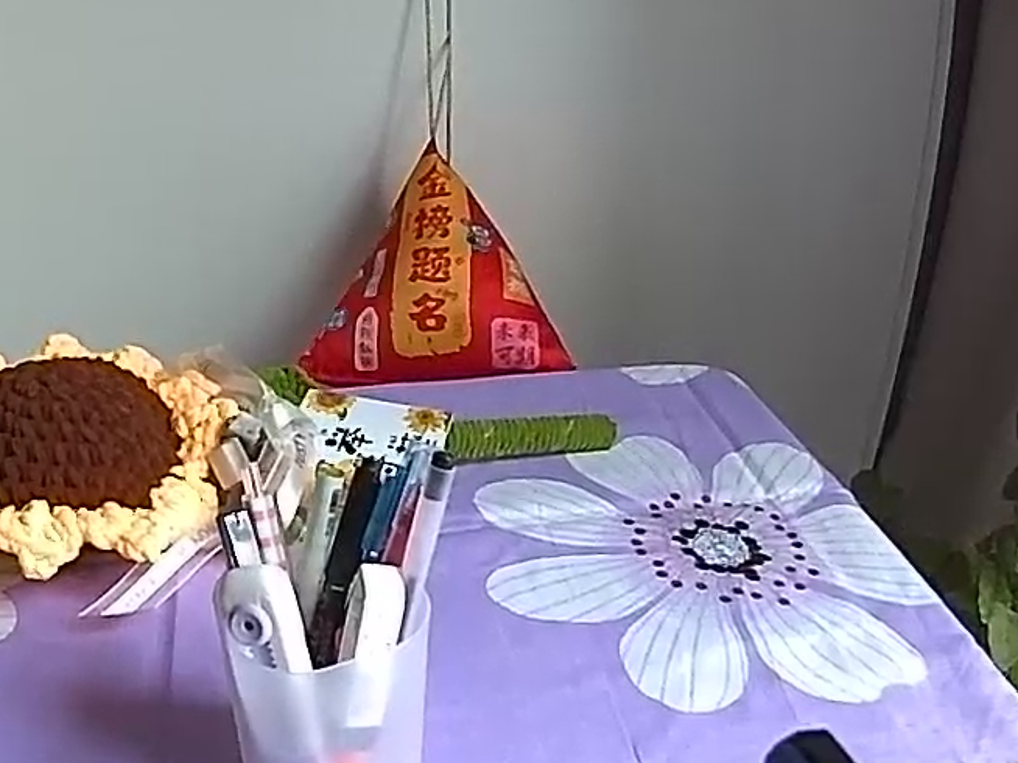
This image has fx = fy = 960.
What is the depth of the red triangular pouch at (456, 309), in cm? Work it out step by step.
True size: about 17.4 cm
Edges: (366, 256), (556, 369)
Size in pixels = sqrt((556 - 366)^2 + (369 - 256)^2) = 221 px
Distance from the camera = focal length * true size / size in pixels = 960 * 17.4 / 221 = 75.6 cm
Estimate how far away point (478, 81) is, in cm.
75.7
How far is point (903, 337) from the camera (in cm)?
97.0
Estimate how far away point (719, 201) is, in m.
0.85
